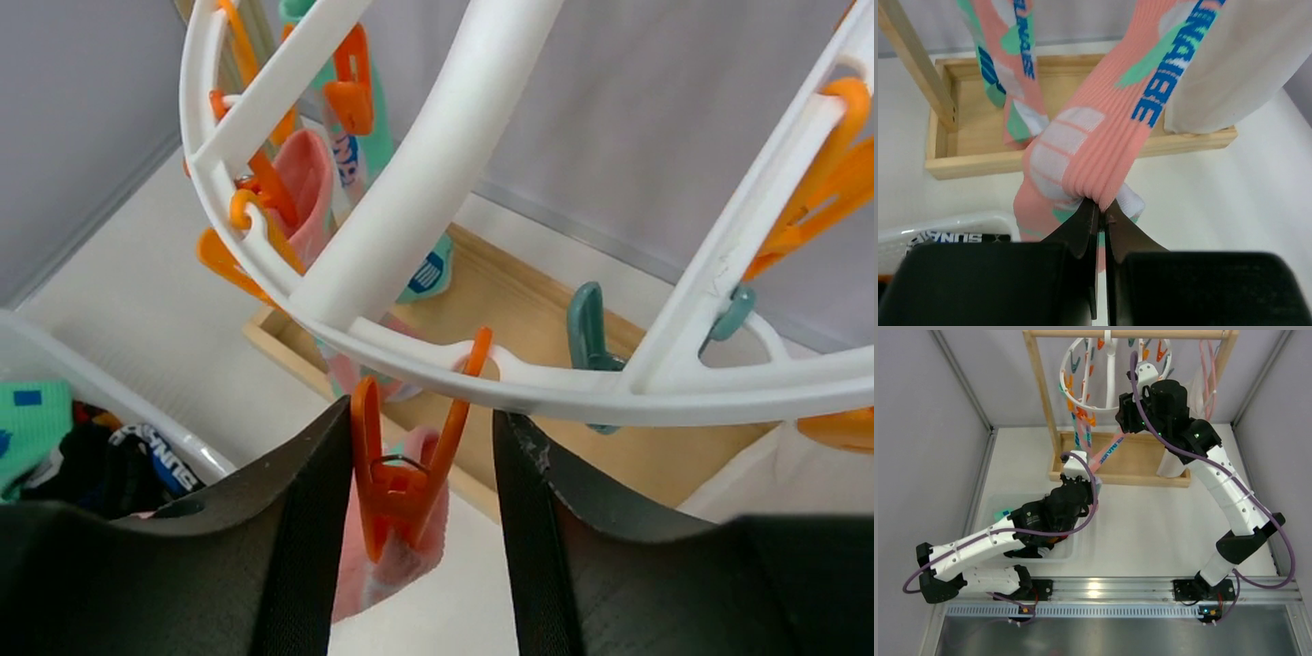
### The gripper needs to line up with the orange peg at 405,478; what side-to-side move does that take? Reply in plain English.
Roughly 0.5 cm to the left.

